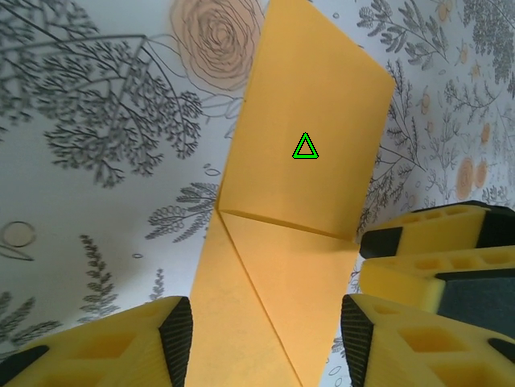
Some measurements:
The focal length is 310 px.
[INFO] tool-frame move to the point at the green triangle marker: 0.7 inches right, 1.1 inches up, 2.8 inches forward
